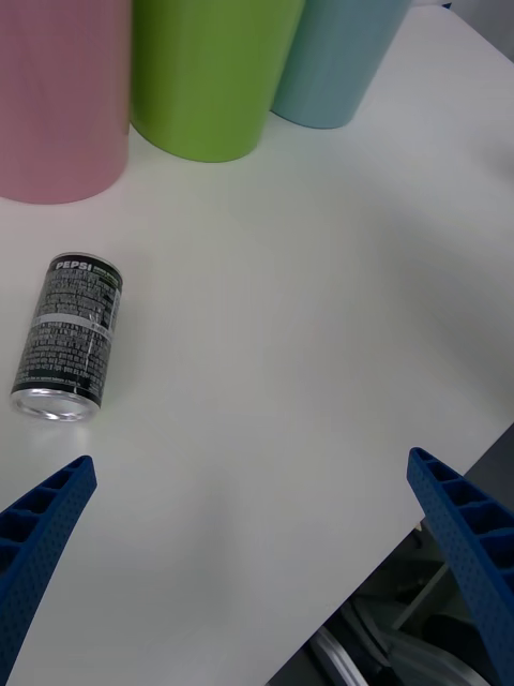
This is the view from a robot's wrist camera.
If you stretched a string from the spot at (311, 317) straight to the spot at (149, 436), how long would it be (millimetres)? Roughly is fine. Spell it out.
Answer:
One hundred sixty-seven millimetres
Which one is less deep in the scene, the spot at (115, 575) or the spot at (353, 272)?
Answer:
The spot at (115, 575)
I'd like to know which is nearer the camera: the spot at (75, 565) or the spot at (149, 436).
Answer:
The spot at (75, 565)
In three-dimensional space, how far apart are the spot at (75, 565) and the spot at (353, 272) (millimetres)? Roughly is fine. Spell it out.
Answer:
Three hundred twenty-three millimetres
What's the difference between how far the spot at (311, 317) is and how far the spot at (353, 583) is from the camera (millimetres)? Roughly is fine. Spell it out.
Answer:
Ninety-four millimetres
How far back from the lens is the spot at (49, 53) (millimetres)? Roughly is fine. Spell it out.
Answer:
Two hundred fifty-nine millimetres
